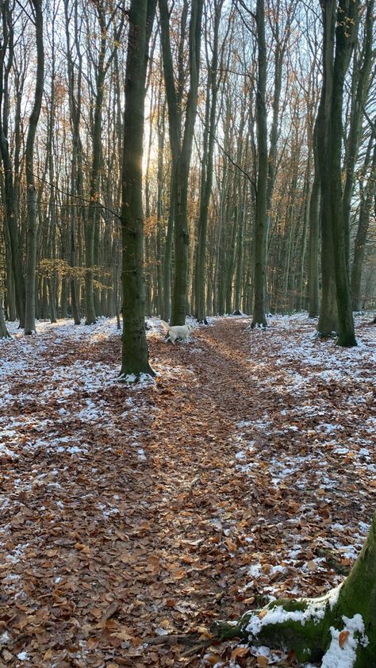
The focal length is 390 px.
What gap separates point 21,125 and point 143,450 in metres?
22.2

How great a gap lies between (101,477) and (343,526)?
2.91 meters

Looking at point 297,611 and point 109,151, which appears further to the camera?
point 109,151

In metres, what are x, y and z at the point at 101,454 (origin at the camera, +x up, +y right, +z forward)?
(-1.74, -1.25, 5.71)

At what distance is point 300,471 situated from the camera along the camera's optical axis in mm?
5051

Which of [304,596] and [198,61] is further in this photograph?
[198,61]

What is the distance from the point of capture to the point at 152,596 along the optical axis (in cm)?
325

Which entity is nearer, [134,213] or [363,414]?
[363,414]

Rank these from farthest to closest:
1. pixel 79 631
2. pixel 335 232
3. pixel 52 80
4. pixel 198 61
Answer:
pixel 52 80
pixel 198 61
pixel 335 232
pixel 79 631

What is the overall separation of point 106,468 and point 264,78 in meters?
16.9

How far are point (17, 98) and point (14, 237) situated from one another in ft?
27.3

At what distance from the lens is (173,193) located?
61.0ft

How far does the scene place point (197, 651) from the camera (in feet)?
8.74

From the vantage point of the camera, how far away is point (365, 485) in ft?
15.0

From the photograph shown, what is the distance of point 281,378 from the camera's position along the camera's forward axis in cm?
943

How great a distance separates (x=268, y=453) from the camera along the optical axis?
5684mm

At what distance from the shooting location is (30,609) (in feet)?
9.79

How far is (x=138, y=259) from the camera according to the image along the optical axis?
8.66 metres

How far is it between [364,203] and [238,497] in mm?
17523

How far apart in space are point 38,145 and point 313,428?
2794 centimetres

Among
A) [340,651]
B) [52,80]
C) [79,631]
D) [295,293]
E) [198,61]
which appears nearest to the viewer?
[340,651]

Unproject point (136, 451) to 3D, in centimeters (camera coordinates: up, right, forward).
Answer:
(-176, -78, 589)

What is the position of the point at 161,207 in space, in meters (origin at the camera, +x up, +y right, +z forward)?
(7.95, -1.67, 24.78)
